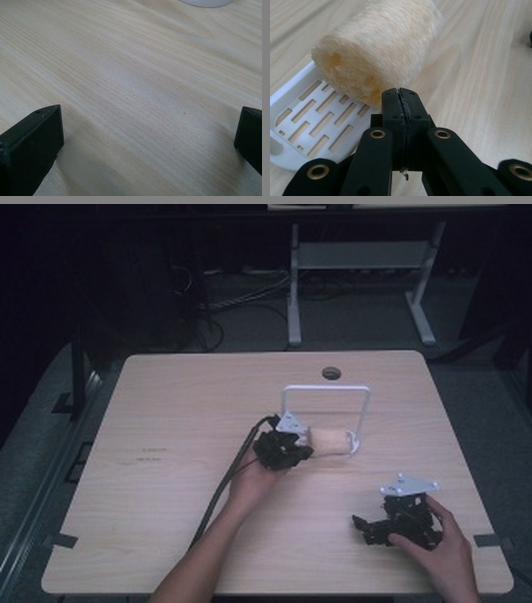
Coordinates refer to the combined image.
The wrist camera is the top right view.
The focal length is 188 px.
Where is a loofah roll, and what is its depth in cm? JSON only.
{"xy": [379, 44], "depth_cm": 10.2}
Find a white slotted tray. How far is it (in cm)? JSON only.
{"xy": [292, 135], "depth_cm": 13.1}
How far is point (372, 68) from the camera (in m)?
0.105
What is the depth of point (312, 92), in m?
0.149
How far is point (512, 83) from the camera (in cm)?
17.1
